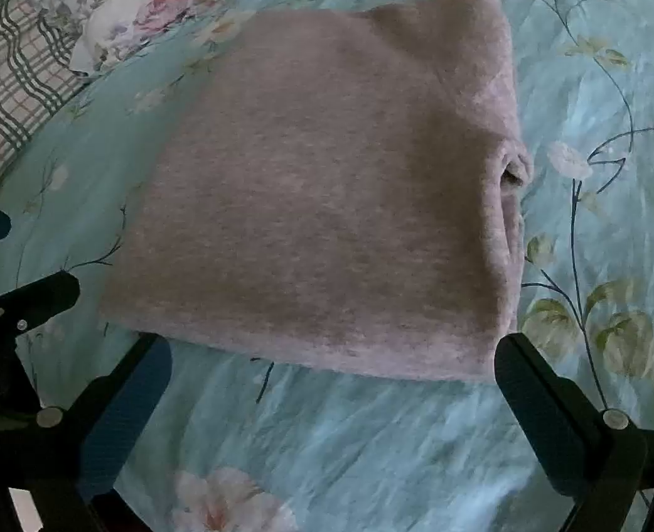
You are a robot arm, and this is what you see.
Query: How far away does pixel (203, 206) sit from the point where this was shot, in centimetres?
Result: 20.4 cm
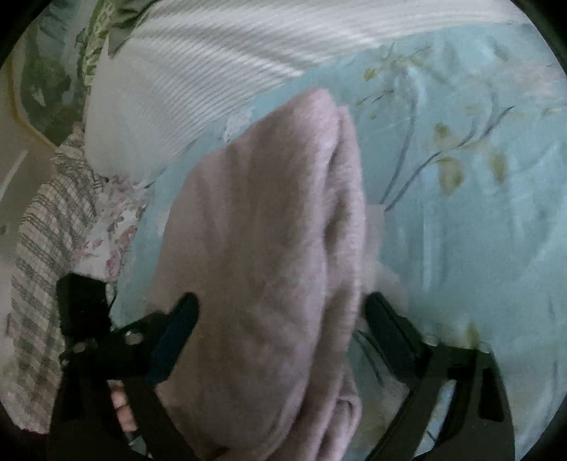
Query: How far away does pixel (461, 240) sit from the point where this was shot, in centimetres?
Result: 7.7 cm
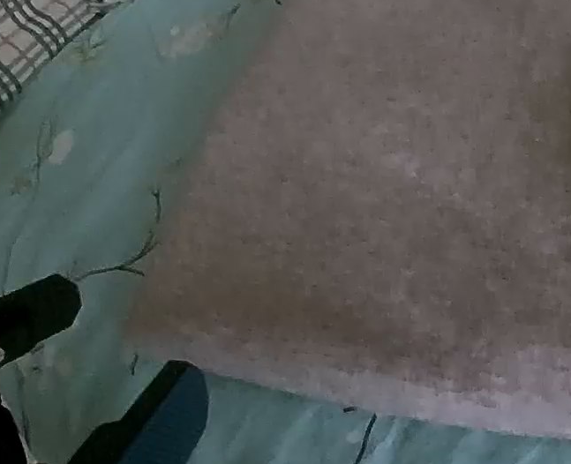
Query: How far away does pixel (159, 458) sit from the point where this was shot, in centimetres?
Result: 9.3 cm
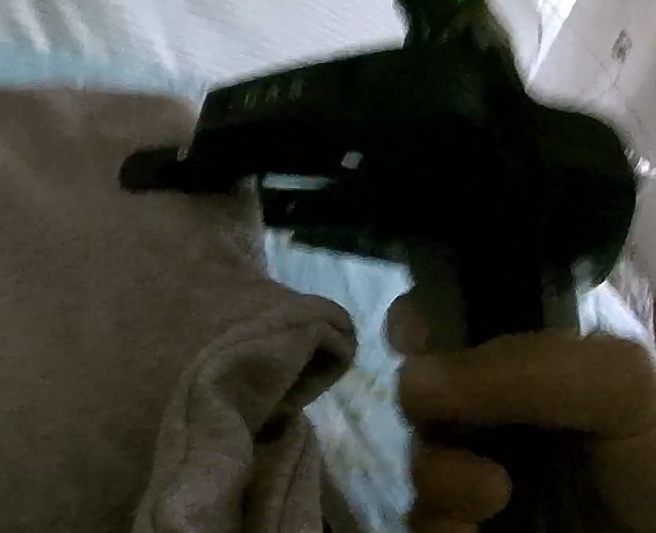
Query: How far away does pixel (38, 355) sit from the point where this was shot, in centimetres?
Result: 11.9 cm
